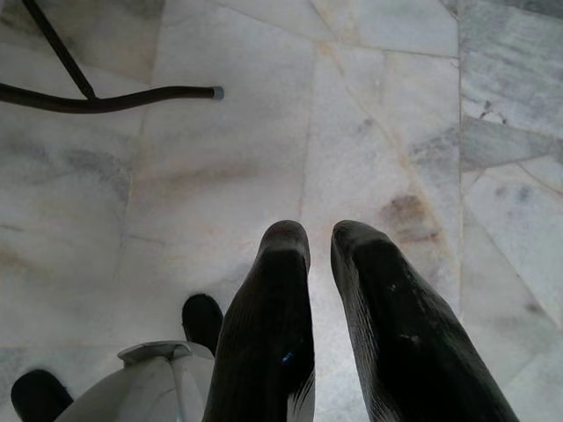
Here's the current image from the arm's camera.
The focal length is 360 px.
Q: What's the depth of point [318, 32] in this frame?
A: 28.8 inches
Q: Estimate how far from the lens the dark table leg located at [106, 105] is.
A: 21.5 inches
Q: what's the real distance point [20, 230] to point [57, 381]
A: 10.3 inches
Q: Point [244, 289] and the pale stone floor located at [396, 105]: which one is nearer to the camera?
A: Point [244, 289]
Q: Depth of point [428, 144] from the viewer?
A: 27.8 inches
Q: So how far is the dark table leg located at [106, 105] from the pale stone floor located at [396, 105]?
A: 20.9 inches
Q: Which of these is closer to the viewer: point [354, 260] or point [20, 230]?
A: Point [354, 260]
